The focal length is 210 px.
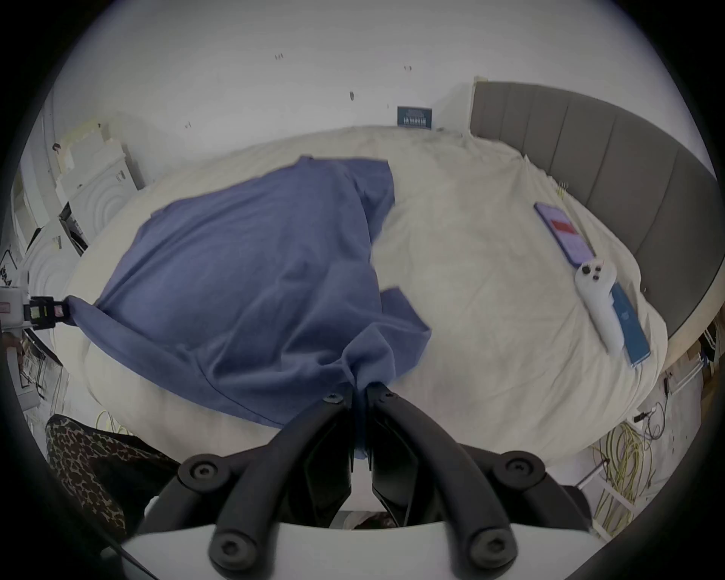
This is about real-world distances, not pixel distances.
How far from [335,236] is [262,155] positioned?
62.7 cm

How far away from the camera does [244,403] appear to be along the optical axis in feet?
0.492

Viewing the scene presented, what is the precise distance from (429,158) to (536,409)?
546mm

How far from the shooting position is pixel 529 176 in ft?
1.253

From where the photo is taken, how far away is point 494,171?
40.5 cm

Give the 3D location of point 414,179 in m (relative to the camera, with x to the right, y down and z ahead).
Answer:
(0.101, -0.217, 0.377)

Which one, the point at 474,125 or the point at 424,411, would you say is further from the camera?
the point at 474,125

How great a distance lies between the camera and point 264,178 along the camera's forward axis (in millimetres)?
390

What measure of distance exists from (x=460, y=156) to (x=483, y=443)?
2.062ft

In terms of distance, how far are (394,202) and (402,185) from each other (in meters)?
0.074

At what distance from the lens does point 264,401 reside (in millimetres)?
152

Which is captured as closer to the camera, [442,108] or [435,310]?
[435,310]

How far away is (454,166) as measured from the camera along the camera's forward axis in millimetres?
421

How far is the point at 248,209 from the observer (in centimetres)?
32.5

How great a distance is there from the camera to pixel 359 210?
286 millimetres

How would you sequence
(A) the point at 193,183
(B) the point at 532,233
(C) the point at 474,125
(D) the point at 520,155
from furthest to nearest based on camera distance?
(C) the point at 474,125 → (A) the point at 193,183 → (D) the point at 520,155 → (B) the point at 532,233

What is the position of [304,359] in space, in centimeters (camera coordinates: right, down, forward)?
(-4.8, 5.6, 16.6)

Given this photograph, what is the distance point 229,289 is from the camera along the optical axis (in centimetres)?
22.0

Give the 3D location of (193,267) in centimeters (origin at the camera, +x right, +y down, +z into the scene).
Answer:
(-24.4, -3.3, 24.5)

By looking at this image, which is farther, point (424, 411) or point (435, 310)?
point (435, 310)

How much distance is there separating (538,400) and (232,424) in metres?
0.283

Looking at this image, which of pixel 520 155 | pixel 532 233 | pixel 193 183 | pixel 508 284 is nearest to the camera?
pixel 508 284

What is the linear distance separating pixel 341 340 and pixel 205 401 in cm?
14.6
